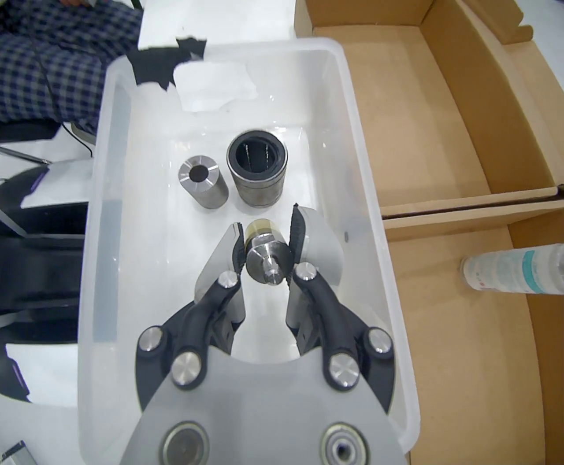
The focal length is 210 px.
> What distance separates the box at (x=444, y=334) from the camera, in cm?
20.5 cm
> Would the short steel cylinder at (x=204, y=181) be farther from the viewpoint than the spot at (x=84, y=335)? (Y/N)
Y
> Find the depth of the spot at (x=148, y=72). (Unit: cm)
17.7 cm
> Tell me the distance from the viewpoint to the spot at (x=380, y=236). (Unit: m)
0.133 m
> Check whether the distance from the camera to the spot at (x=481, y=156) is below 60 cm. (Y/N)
Y
